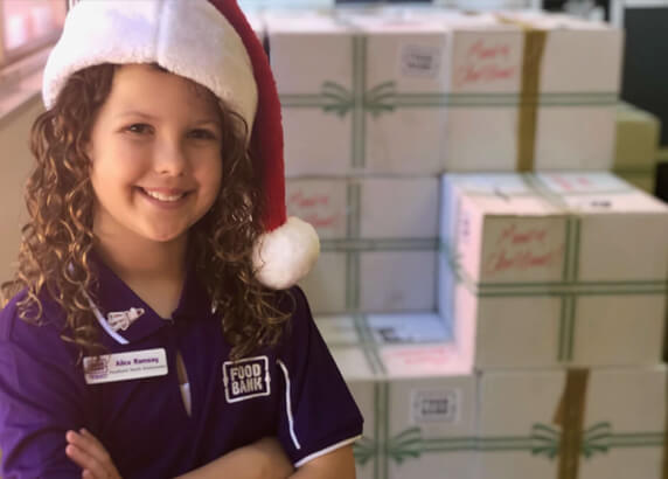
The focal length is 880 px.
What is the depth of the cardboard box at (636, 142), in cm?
235.7
